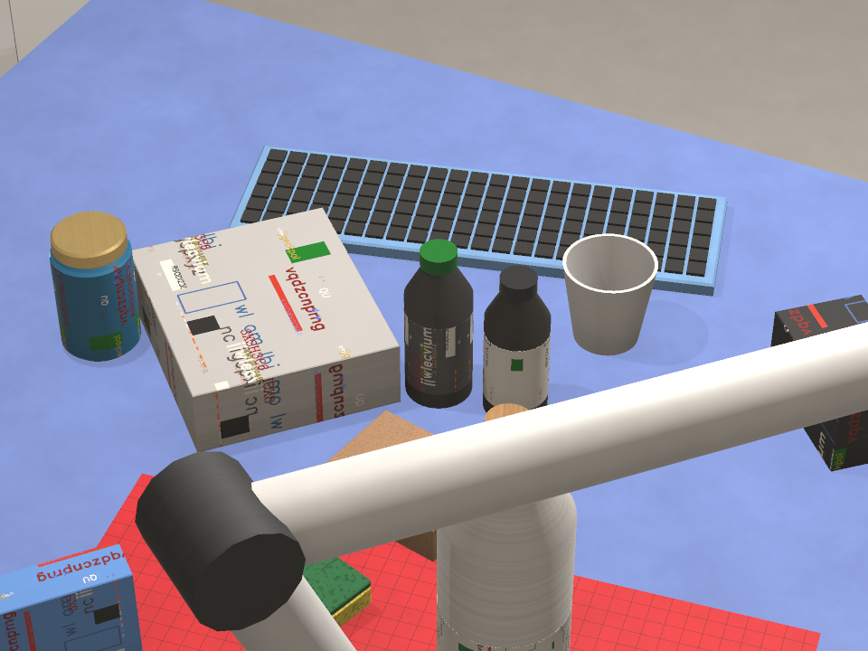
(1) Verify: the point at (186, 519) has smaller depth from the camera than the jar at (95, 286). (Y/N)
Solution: Y
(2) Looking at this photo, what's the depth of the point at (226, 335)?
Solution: About 1.78 meters.
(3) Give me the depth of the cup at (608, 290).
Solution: It's roughly 1.88 meters from the lens.
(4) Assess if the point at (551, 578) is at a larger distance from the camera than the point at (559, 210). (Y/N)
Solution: N
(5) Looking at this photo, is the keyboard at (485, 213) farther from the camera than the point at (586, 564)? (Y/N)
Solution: Y
